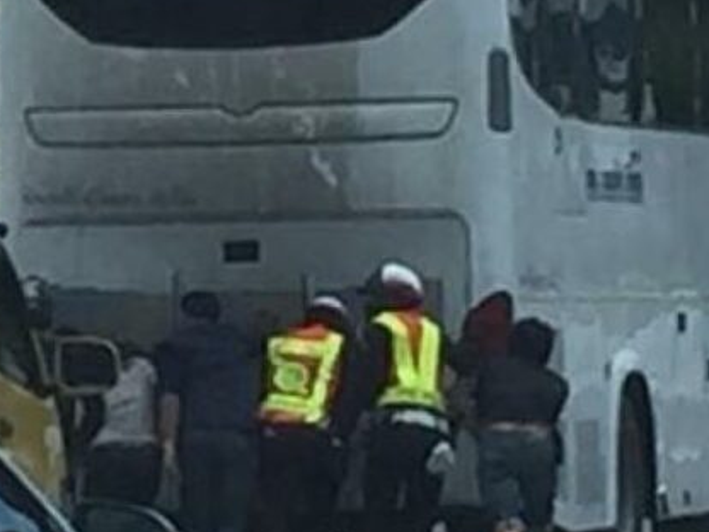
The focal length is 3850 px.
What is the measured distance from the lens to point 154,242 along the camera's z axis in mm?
19885

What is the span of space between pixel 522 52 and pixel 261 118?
1.41 meters

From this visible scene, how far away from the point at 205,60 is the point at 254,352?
5.24 ft

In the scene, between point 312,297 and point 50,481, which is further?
point 312,297

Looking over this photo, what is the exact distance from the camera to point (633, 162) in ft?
71.4

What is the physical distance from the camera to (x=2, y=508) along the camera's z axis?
8616 mm

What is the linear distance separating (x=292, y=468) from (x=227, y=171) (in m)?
1.71

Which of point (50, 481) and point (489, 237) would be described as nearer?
point (50, 481)

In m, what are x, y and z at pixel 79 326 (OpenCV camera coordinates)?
(-1.42, 0.31, 19.87)

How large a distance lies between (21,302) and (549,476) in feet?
14.3

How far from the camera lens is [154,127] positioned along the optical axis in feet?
65.1

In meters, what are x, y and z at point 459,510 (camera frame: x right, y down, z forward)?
(0.54, 1.26, 19.87)

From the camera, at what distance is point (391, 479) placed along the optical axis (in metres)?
18.9

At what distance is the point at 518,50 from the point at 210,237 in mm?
1866

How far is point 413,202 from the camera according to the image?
19376 millimetres

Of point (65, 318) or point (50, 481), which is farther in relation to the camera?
point (65, 318)

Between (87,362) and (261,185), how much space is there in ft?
5.98

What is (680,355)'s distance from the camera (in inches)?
885

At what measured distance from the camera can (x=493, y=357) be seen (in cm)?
1873

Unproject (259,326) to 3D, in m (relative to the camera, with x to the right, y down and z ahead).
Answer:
(-0.48, 0.31, 19.55)

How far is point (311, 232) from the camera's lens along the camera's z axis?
64.5 ft
